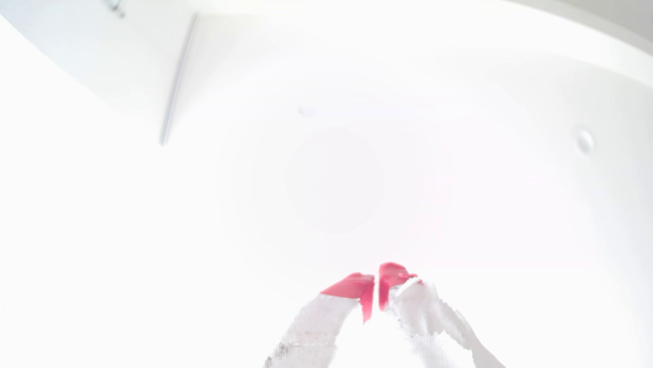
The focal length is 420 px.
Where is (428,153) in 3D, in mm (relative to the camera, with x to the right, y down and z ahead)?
(57, -27, 278)

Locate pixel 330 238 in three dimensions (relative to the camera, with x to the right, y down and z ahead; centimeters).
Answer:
(-0.8, 3.0, 27.8)

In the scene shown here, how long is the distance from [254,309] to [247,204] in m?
0.075

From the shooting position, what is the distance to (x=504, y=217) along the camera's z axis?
272 millimetres

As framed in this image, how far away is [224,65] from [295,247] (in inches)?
5.64

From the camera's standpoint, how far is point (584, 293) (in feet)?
0.864

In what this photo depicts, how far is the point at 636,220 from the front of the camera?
0.265 meters

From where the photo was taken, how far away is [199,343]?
0.282 meters

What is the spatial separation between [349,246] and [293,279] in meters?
0.045

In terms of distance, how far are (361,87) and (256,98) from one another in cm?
7.3

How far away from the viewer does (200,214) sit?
283mm

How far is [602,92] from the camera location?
27.4 cm

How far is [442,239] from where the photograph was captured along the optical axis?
0.274m

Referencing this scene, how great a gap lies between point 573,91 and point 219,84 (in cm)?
27.3

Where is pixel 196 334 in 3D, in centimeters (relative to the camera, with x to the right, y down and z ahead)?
(-11.0, 10.7, 28.2)

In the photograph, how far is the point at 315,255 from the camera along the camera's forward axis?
0.914 feet

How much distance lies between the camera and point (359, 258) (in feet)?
0.906

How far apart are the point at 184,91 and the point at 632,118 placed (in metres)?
0.369
